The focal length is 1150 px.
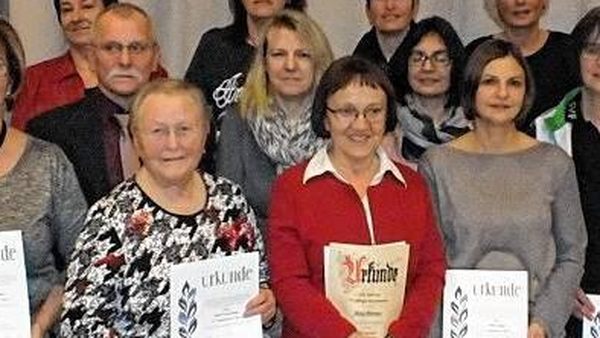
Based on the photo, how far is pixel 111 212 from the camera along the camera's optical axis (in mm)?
2958

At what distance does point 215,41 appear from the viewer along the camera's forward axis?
4414mm

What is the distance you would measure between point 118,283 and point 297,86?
972mm

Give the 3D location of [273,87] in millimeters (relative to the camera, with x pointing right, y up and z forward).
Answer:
(-83, 255, 3623)

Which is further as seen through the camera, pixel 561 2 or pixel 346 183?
pixel 561 2

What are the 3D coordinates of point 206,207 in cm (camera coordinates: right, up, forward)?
(-25, -10, 304)

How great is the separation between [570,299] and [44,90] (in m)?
2.08

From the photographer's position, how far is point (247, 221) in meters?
3.11

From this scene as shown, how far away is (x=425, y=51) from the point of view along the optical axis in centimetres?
388

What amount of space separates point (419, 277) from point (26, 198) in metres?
1.11

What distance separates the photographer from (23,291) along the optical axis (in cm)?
304

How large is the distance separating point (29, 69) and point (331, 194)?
1.69 meters

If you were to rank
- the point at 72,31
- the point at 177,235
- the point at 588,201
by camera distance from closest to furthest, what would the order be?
1. the point at 177,235
2. the point at 588,201
3. the point at 72,31

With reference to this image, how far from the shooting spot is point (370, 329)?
10.5 ft

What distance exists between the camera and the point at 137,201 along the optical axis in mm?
2974

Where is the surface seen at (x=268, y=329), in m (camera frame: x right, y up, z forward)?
(-0.09, -0.48, 3.44)

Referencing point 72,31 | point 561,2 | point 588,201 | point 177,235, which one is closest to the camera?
point 177,235

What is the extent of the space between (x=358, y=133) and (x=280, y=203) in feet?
0.97

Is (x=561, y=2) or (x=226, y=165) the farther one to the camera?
(x=561, y=2)

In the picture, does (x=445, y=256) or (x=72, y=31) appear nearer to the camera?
(x=445, y=256)

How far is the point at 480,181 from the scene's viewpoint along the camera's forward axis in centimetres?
343

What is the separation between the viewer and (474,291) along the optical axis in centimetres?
337

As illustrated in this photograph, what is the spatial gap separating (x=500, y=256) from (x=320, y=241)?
22.6 inches
